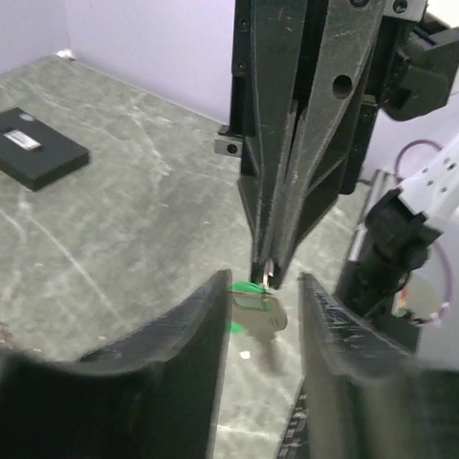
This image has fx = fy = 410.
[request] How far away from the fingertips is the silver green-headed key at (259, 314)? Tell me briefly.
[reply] The distance from the fingertips to the silver green-headed key at (259, 314) is 21 millimetres.
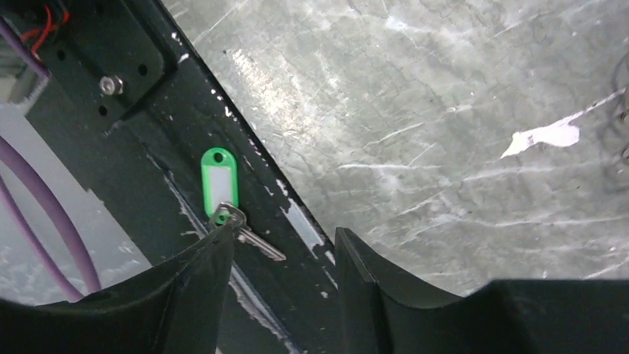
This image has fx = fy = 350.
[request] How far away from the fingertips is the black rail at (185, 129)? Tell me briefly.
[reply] The distance from the fingertips to the black rail at (185, 129) is 104 millimetres.
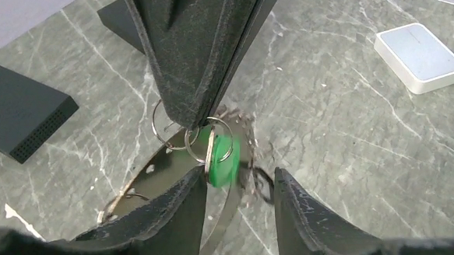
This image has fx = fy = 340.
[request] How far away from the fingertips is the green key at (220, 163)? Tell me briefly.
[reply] The distance from the fingertips to the green key at (220, 163) is 11 millimetres.
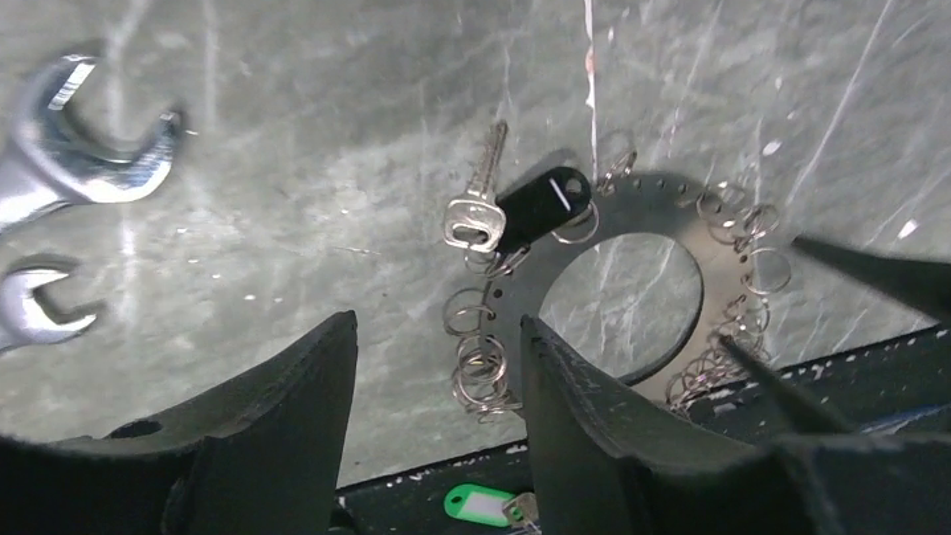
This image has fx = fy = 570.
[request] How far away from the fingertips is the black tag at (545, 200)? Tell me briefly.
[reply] The distance from the fingertips to the black tag at (545, 200) is 101 millimetres.
